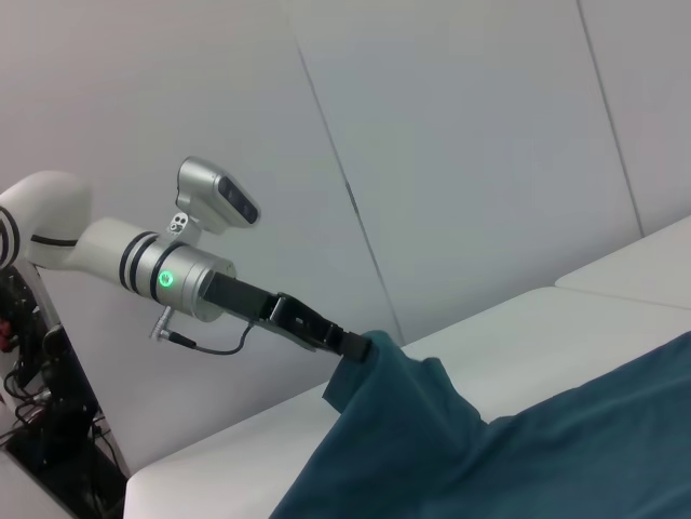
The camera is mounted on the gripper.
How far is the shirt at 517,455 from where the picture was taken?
Approximately 0.494 meters.
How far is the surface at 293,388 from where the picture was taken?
Approximately 0.915 meters.
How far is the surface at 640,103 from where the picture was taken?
Approximately 0.957 meters.
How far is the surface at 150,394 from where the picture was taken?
Approximately 0.865 meters.
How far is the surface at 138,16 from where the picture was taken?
Approximately 0.819 meters.
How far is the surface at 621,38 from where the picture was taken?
Approximately 0.937 meters.
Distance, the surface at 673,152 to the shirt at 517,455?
Straight line: 0.671 meters.
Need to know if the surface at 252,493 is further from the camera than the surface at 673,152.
no
